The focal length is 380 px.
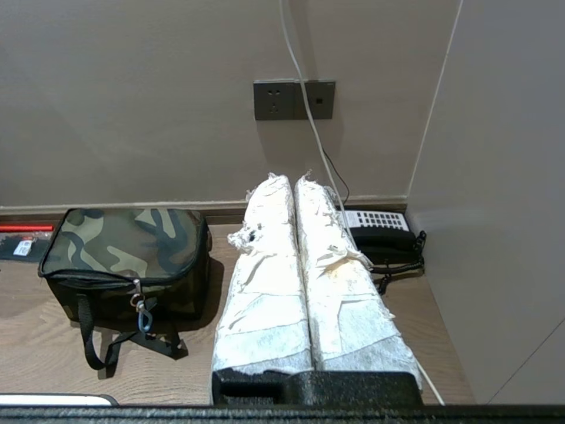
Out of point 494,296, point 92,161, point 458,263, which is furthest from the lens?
point 92,161

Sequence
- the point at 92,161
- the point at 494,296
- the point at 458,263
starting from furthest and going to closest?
the point at 92,161 → the point at 458,263 → the point at 494,296

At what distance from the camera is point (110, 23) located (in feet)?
2.31

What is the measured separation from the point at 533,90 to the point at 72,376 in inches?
37.25

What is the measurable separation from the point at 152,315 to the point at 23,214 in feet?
1.78

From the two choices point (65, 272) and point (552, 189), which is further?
point (65, 272)

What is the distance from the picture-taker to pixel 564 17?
487mm

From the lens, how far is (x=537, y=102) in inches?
21.10

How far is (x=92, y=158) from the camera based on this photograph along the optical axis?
913mm

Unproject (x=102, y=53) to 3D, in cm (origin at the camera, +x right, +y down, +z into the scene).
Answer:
(-36.4, -31.9, 74.2)

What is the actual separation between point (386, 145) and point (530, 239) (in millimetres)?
438

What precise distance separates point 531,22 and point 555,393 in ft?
1.66

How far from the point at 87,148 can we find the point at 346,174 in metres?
0.65

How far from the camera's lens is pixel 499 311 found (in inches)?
25.22

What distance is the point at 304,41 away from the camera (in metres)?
0.76

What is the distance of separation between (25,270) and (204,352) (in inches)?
21.38

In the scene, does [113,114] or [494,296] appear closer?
[494,296]

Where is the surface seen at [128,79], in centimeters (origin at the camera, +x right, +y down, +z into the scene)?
(-32.7, -28.0, 78.3)

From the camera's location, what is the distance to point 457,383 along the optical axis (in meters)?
0.75

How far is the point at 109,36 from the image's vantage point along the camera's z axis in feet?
2.37

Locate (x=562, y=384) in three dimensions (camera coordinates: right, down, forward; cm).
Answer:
(36.3, 22.4, 51.0)

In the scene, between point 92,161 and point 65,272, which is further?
point 92,161

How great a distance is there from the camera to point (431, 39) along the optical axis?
76.6cm
